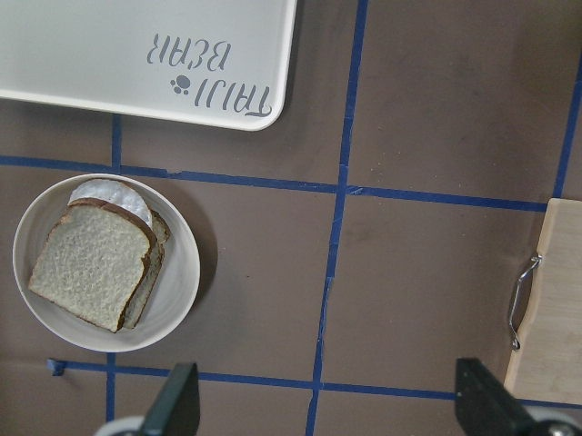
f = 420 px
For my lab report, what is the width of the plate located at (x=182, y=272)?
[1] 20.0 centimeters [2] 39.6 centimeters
1
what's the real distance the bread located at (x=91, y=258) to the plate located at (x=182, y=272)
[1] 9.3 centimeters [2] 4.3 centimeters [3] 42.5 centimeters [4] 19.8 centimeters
1
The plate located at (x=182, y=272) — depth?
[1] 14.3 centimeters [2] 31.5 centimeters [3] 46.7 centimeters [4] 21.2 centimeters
3
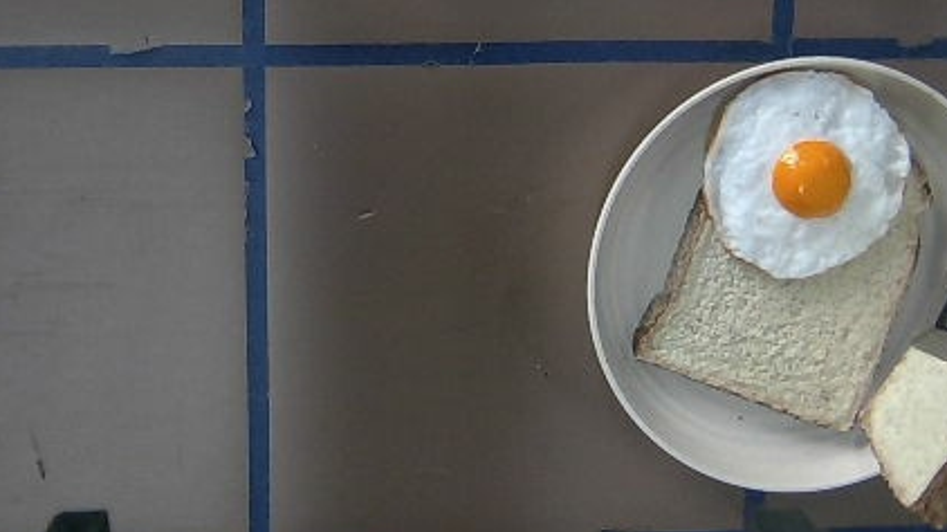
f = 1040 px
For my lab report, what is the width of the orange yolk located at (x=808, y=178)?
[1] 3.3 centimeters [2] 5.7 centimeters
1
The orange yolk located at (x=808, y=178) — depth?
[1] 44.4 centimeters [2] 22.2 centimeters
1
